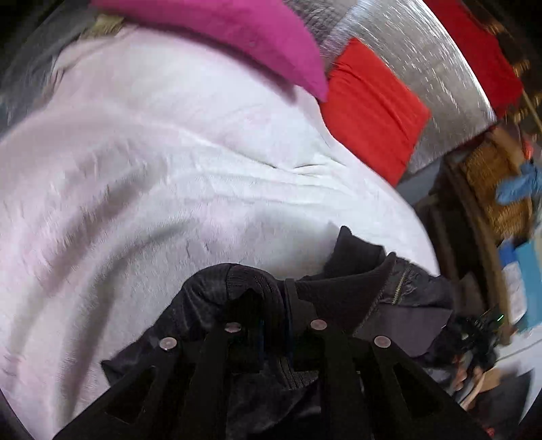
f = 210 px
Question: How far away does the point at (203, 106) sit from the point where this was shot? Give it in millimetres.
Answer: 202 millimetres

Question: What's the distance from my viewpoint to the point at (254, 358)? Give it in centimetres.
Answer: 6.4 centimetres

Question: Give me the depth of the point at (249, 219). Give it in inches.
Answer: 7.8 inches

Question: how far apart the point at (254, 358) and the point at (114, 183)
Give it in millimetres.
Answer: 161 millimetres

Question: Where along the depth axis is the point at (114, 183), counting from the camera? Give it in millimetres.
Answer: 131 millimetres

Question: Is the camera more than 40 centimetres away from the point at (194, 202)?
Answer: no

